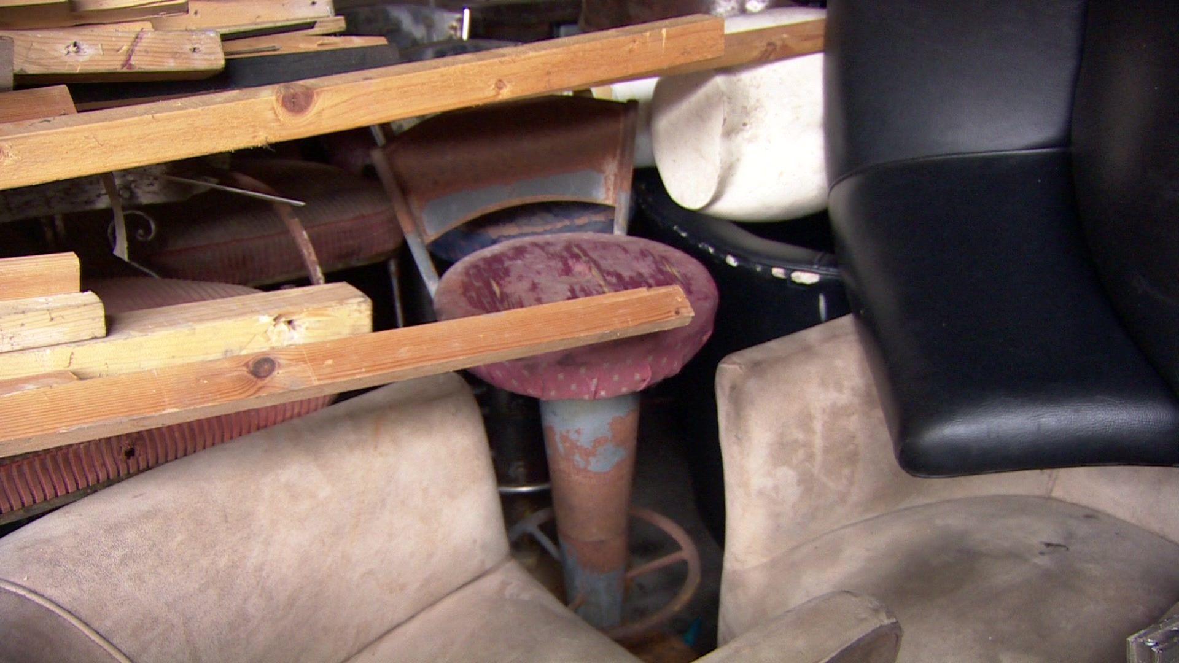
If you stretched a string from the spot at [809, 403] straight to the thin metal rod at [234, 190], how long would it be, in m? 0.89
What distance separates the spot at [723, 94] from the camera, in m? 2.05
What distance is the thin metal rod at [234, 190] from the camera at, in m? 1.98
farther from camera: the spot at [809, 403] or the white foam object at [745, 132]? white foam object at [745, 132]
How far is the spot at [226, 242] from where the picture was taken, in m? 2.14
Can you tell if the spot at [788, 420] is more than 3 m away from the camera? no
What's the as-the-crow-flies distance from the spot at [226, 242] to the white foam object at [745, 132], in m? 0.84
distance the spot at [723, 94] and the spot at [788, 420]
In m, please. 0.55
